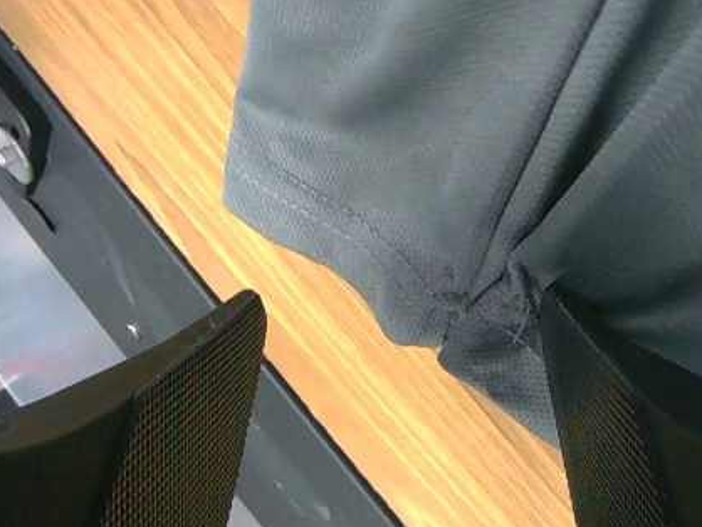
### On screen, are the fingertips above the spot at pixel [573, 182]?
No.

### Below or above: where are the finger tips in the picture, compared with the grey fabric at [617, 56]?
Below.

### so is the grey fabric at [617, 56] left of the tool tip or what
No.

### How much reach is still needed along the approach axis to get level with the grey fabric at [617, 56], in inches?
0.5

